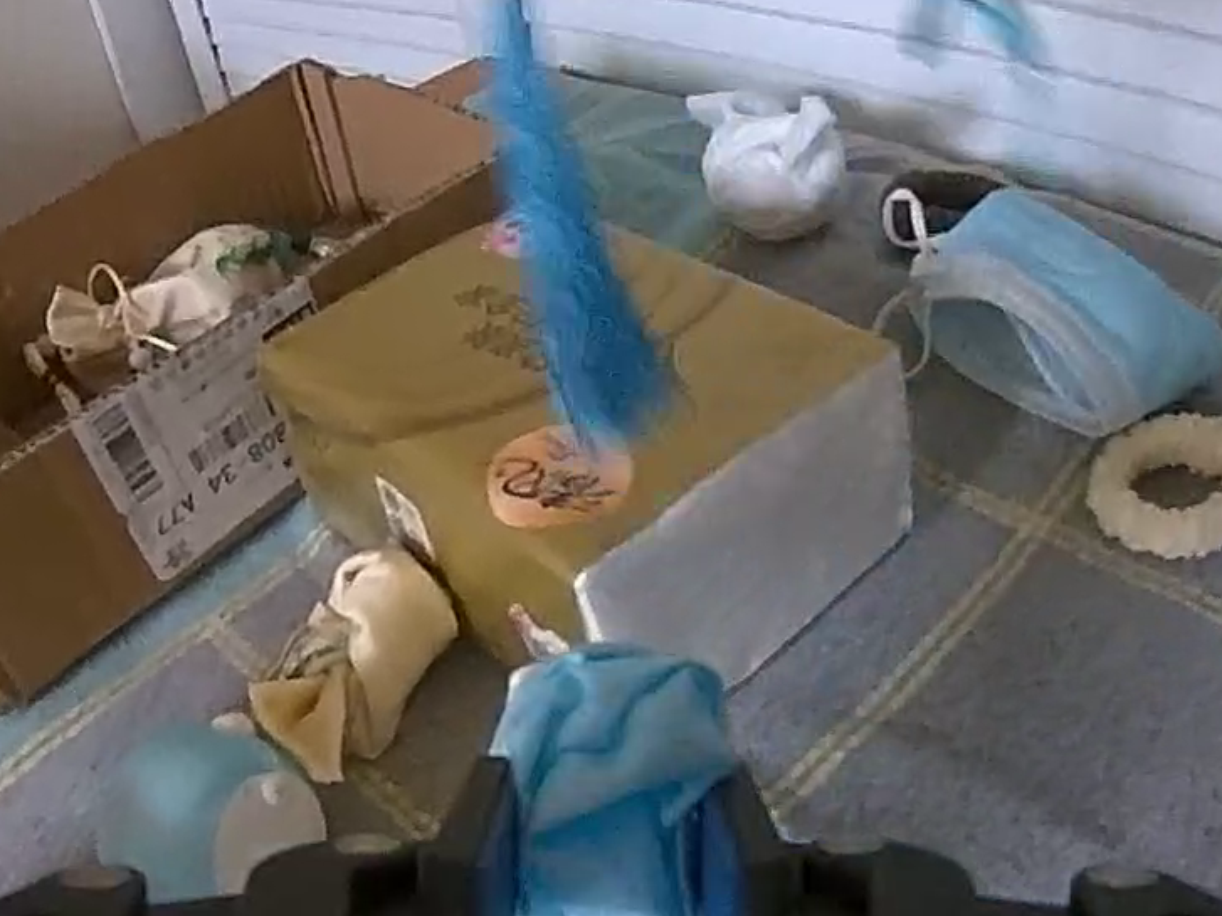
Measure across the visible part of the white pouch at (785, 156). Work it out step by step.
Physical size ≈ 4.8 cm
Endpoints: (703, 177), (842, 143)
Apparent size = √((842 - 703)² + (177 - 143)²) = 143 px
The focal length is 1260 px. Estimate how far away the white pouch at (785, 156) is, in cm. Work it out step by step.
Distance from the camera = focal length × physical size / apparent size = 1260 × 4.8 / 143 = 42.3 cm
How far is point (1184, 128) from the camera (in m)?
0.381
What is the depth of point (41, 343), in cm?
39.9
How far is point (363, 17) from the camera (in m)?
0.771
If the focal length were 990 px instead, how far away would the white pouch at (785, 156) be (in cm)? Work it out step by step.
Distance from the camera = focal length × physical size / apparent size = 990 × 4.8 / 143 = 33.2 cm
